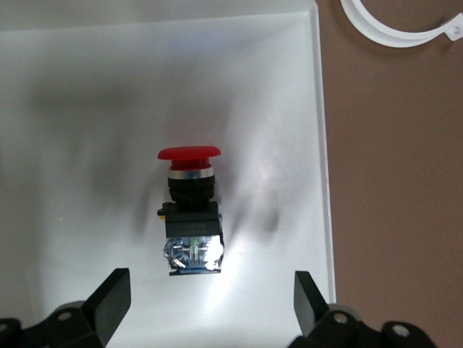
Straight-line range from the fingertips to the red-capped button at (189,211): 4.2 cm.
